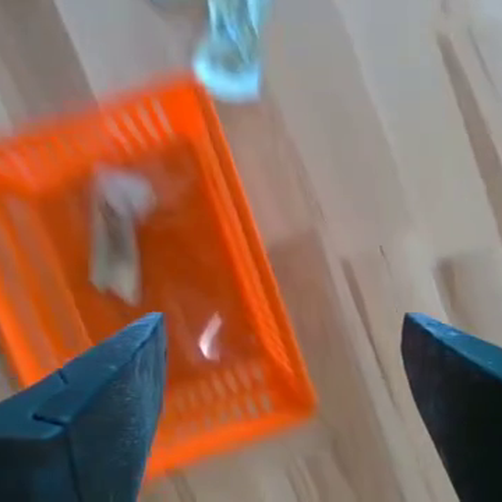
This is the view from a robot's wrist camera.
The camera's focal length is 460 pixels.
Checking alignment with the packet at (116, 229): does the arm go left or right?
Left
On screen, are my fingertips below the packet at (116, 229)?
Yes
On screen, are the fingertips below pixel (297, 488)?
No
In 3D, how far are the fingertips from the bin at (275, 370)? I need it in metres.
0.125 m
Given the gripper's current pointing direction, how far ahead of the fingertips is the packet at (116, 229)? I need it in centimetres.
12.0 cm
